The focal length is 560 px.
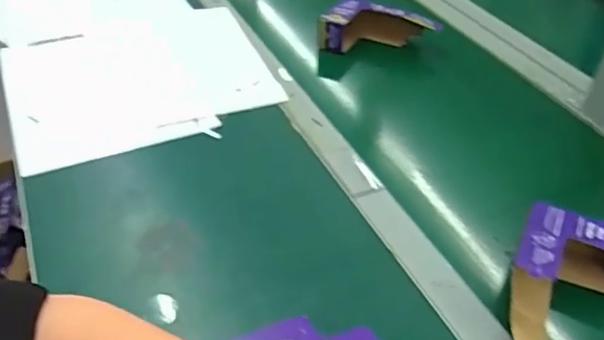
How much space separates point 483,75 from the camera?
2.743ft

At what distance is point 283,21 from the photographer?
1.52 meters

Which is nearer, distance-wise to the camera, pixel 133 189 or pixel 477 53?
pixel 133 189

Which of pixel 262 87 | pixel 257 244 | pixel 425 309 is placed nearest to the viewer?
pixel 425 309

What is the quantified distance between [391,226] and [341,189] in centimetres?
6.8

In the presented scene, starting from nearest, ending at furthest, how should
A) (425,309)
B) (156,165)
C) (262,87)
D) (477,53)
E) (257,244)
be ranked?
1. (425,309)
2. (257,244)
3. (156,165)
4. (262,87)
5. (477,53)

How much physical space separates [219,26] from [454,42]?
1.141 ft

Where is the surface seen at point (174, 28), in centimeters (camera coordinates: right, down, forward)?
(-19.5, -21.5, 85.9)

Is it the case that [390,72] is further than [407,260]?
Yes

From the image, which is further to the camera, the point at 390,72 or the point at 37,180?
the point at 390,72

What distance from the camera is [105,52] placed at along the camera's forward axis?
31.55 inches

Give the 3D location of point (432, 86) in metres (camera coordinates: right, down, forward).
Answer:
(0.203, -0.131, 0.873)

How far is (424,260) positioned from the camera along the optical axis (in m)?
0.52

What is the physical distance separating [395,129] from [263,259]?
0.47m

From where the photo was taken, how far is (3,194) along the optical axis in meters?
1.11

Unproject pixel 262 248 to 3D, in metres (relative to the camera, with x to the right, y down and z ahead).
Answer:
(-0.037, 0.074, 0.534)

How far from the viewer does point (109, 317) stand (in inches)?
11.71

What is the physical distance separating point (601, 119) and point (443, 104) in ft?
0.80

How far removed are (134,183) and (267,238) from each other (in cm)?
15.4

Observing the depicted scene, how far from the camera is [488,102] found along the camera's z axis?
0.85 meters

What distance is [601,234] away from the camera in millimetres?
491

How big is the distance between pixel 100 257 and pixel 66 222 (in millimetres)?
63

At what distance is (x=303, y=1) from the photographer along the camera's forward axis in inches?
57.51
